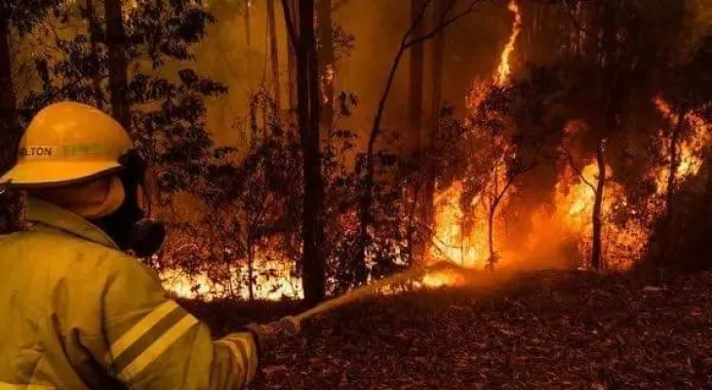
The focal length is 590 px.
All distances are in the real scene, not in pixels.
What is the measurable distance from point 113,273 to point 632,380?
17.6 ft

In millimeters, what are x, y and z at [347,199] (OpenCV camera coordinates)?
(-158, 84, 11297)

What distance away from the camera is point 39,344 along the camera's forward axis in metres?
1.62

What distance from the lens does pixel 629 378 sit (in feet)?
18.4

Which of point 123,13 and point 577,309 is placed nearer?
point 577,309

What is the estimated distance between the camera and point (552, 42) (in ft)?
91.5

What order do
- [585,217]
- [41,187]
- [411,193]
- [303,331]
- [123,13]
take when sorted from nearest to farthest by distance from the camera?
[41,187] < [303,331] < [123,13] < [411,193] < [585,217]

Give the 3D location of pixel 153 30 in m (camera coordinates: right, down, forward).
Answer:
(-3.01, -2.44, 8.78)

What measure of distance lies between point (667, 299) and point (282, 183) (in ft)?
21.6

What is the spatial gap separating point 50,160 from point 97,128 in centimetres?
18

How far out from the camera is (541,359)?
6.22 meters

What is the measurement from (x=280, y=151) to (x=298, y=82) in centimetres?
252

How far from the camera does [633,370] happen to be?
5.81m

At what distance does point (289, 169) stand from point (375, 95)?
23684 millimetres

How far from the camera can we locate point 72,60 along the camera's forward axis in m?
8.46

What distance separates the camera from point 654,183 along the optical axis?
22281mm

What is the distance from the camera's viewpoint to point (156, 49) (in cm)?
888

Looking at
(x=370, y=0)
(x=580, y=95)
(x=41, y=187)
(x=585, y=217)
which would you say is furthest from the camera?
(x=370, y=0)

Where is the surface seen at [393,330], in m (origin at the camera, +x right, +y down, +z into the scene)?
(0.47, 1.69, 7.37)

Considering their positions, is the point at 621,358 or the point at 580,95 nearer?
the point at 621,358

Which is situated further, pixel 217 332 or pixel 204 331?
pixel 217 332

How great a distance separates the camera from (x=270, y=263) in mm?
11891

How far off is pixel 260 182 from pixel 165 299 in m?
9.43
